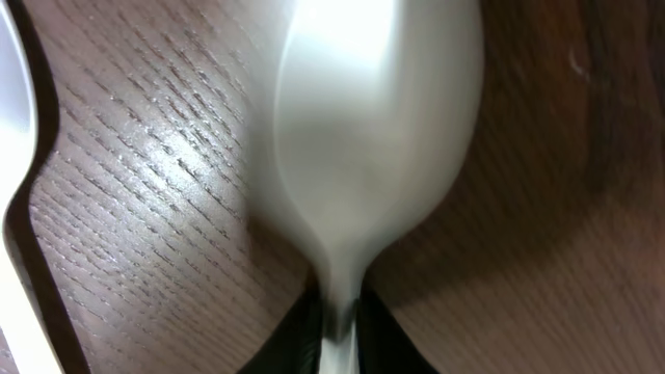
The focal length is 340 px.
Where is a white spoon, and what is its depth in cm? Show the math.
Position in the image: (361, 147)
Opposite edges: (257, 144), (440, 199)
Apparent span = sqrt((440 - 257)^2 + (199 - 144)^2) = 191 px
Real span ≈ 4.6 cm
Depth = focal length * real span / apparent span = 340 * 4.6 / 191 = 8.2 cm
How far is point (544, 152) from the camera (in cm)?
8.1
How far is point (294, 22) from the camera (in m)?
0.065
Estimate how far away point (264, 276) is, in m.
0.090
